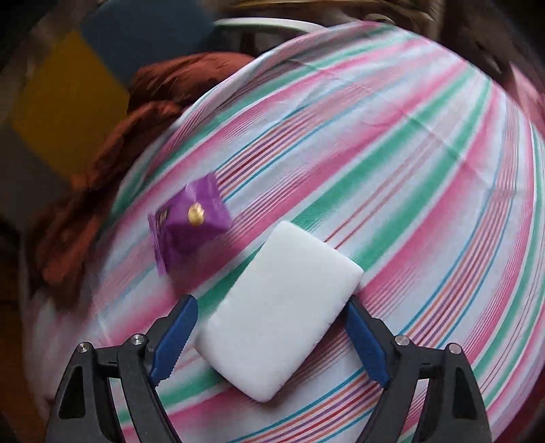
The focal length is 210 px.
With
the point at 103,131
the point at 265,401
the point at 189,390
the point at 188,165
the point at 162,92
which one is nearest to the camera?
the point at 265,401

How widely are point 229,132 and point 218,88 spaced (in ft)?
0.263

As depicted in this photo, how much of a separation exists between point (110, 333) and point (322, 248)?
0.206m

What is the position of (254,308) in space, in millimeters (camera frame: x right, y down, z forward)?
(-7, 37, 106)

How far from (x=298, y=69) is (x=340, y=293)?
0.257 m

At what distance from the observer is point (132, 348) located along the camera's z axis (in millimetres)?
64

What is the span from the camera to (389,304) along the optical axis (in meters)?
0.110

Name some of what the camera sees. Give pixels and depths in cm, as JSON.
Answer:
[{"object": "rust-brown cloth", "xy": [112, 147], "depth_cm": 16.7}, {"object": "purple candy wrapper", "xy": [191, 223], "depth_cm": 11.4}, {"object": "striped tablecloth", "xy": [392, 164], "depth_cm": 13.7}, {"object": "white sponge block", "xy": [281, 336], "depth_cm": 9.9}]

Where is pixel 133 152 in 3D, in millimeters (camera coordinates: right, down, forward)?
(-150, -95, 184)

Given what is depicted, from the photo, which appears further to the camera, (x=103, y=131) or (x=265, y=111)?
(x=103, y=131)

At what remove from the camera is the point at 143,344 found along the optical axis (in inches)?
2.66

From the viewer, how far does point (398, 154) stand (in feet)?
0.452

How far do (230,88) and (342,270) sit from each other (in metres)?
0.234

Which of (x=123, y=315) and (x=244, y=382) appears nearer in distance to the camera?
(x=244, y=382)

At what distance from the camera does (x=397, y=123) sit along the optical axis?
0.478ft

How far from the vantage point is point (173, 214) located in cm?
11.8

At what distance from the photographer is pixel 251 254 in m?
0.141

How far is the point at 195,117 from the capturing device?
0.653 ft
